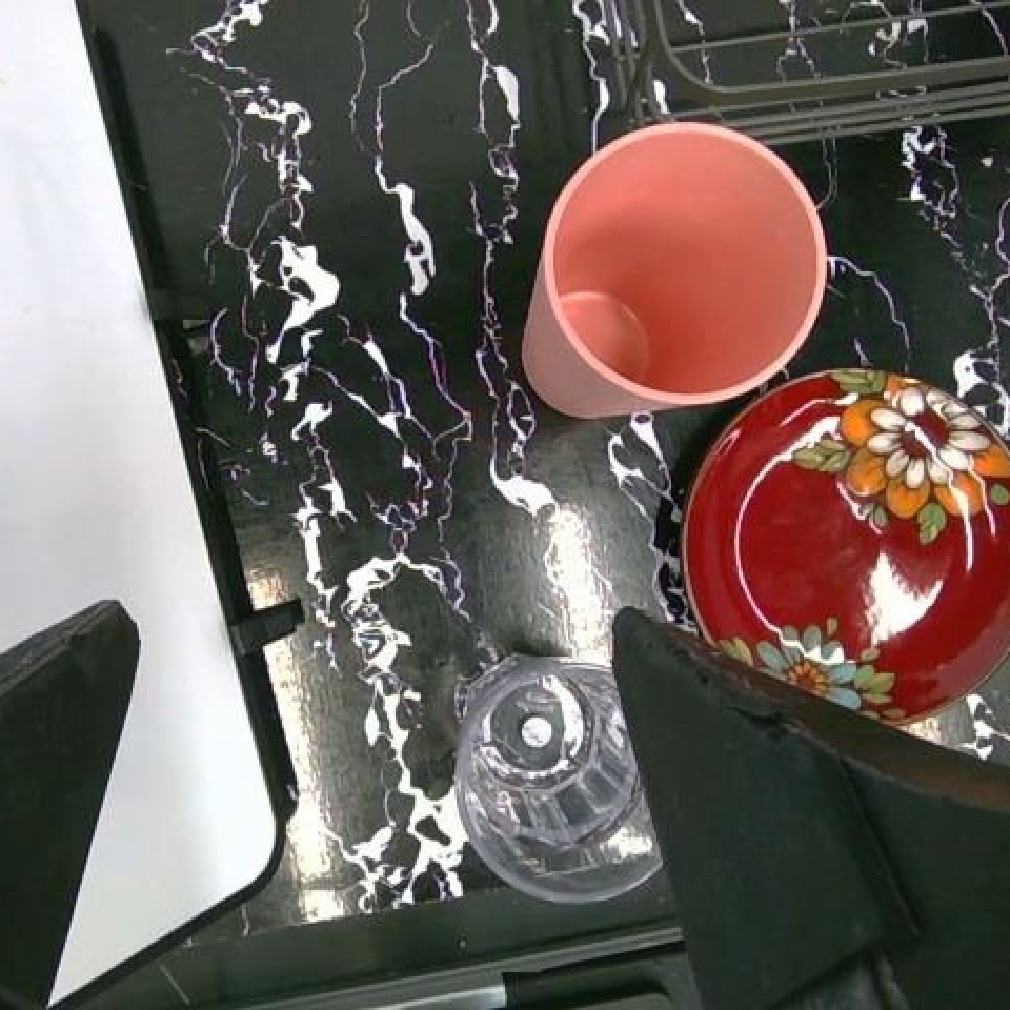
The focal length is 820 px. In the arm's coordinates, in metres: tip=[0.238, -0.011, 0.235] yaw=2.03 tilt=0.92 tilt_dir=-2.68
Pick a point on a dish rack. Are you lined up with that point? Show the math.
Dish rack: pixel (905, 85)
Where the gripper would land, going straight down: (384, 579)
Gap right in the picture ~ 0.243 m
Gap up in the picture ~ 0.234 m
Picture right, in the arm's axes = (cos(yaw), sin(yaw)) = (cos(2.03), sin(2.03)) = (-0.443, 0.896)
Picture up, in the arm's axes = (-sin(yaw), cos(yaw)) = (-0.896, -0.443)
Move = gap right * picture right + gap up * picture up = 0.243 * (-0.443, 0.896) + 0.234 * (-0.896, -0.443) = (-0.317, 0.114) m
Goal = tip + move = (0.238, -0.011) + (-0.317, 0.114) = (-0.079, 0.103) m
Length of the move = sqrt((-0.317)**2 + 0.114**2) = 0.337 m
Lined up (within 0.02 m)? 0.337 >= 0.02, so no
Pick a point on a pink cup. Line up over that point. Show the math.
Pink cup: pixel (682, 264)
Where the gripper would land, going straight down: (384, 579)
Gap right in the picture ~ 0.115 m
Gap up in the picture ~ 0.125 m
Picture right, in the arm's axes = (cos(yaw), sin(yaw)) = (cos(2.03), sin(2.03)) = (-0.443, 0.896)
Picture up, in the arm's axes = (-sin(yaw), cos(yaw)) = (-0.896, -0.443)
Move = gap right * picture right + gap up * picture up = 0.115 * (-0.443, 0.896) + 0.125 * (-0.896, -0.443) = (-0.163, 0.048) m
Goal = tip + move = (0.238, -0.011) + (-0.163, 0.048) = (0.075, 0.037) m
Length of the move = sqrt((-0.163)**2 + 0.048**2) = 0.170 m
Lined up already (within 0.02 m)? 0.170 >= 0.02, so no
